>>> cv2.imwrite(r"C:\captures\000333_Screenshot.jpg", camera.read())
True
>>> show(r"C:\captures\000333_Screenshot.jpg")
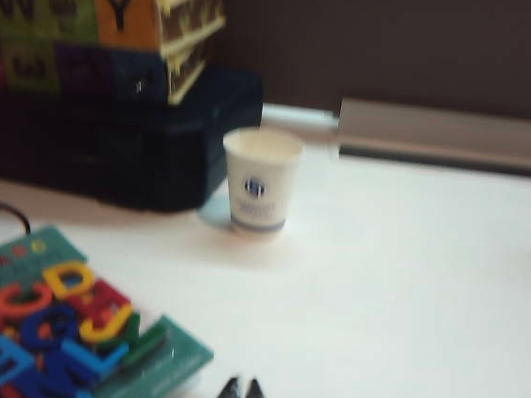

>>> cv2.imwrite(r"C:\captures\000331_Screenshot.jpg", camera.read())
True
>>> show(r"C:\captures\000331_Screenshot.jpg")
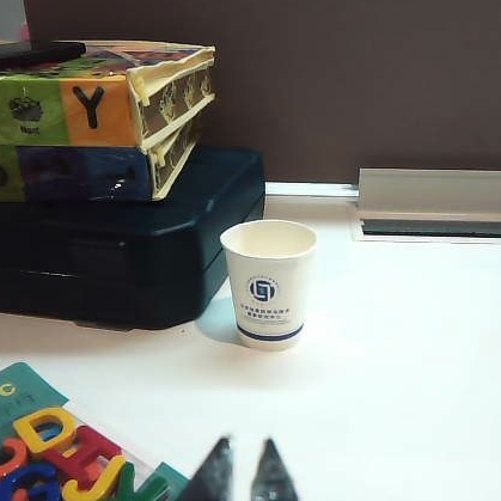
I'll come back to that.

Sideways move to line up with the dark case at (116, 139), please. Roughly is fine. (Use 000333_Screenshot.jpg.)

15 centimetres to the left.

